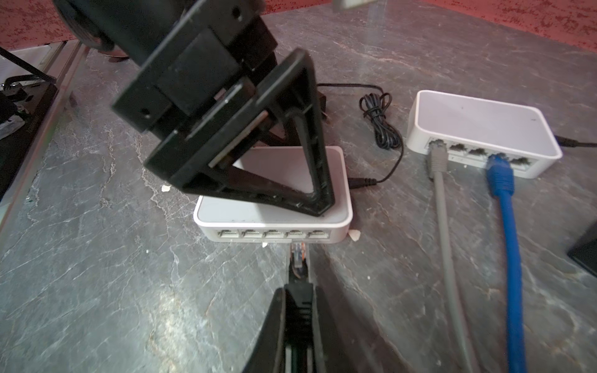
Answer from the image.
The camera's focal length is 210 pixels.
The distance from the camera to the surface at (167, 30) is 82 millimeters.
The plug at (298, 258) has a depth from the camera of 99 millimeters.
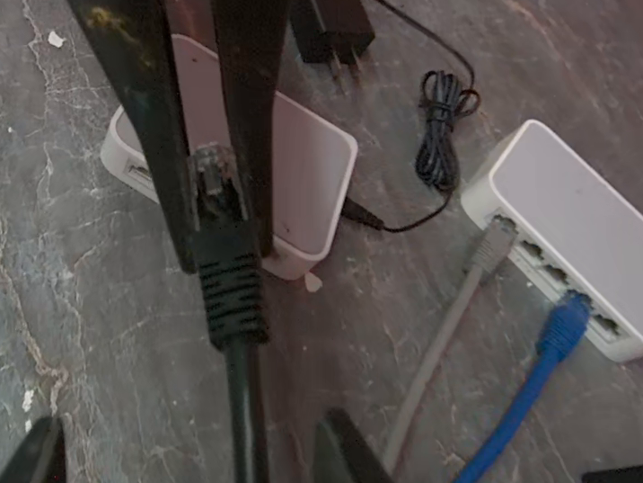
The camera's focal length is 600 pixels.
The distance from the camera to the black plug at (215, 182) is 132 millimeters.
The surface at (144, 204) has a depth from the camera of 253 millimeters.
